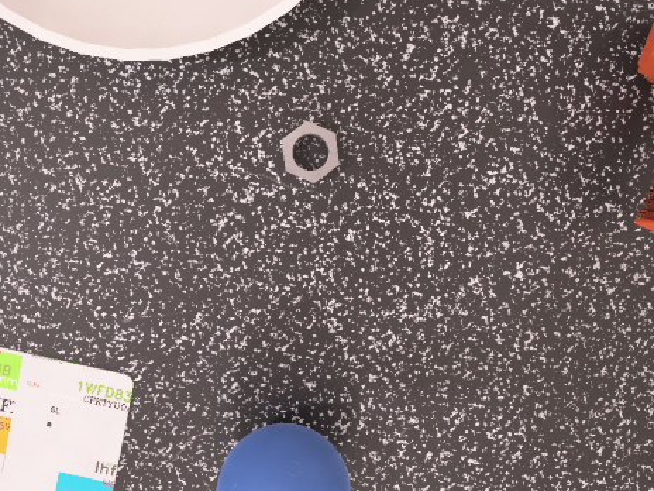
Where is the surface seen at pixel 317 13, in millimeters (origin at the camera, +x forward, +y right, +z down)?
(205, -3, -70)

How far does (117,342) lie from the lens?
0.21m

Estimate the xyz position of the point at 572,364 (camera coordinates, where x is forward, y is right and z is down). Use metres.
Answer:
(0.218, 0.078, 0.038)

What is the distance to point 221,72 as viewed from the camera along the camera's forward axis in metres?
0.21

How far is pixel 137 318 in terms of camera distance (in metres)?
0.21

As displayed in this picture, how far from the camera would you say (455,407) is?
21.9 centimetres

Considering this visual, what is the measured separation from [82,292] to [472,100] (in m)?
0.14

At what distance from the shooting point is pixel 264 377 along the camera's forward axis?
21.7 centimetres

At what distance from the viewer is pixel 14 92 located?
206 millimetres

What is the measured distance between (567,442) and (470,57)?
0.13 meters

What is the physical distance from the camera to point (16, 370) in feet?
0.70

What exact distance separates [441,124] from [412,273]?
1.84 inches

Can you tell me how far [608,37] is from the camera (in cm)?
20.8

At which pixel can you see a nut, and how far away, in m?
(316, 131), 0.200 m

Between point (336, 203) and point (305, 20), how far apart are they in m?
0.06
